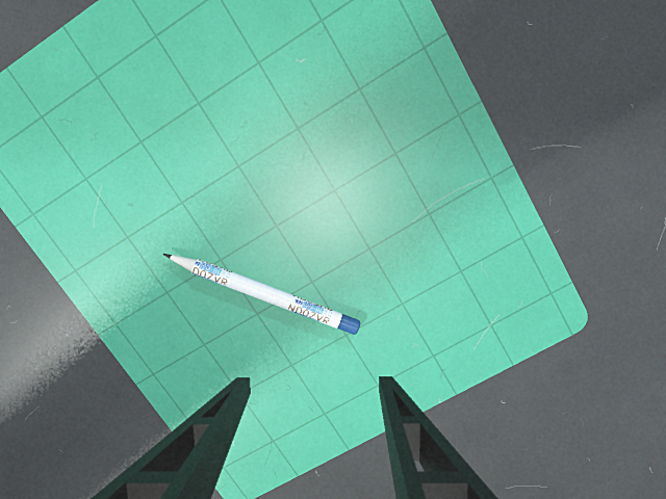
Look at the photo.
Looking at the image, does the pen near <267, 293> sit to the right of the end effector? no
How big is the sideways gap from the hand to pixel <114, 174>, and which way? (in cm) left 12.2
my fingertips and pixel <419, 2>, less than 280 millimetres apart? yes
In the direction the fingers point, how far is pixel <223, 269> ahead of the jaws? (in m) 0.098
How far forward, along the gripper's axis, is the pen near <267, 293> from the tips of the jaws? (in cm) 9.6
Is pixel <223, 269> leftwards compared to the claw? yes
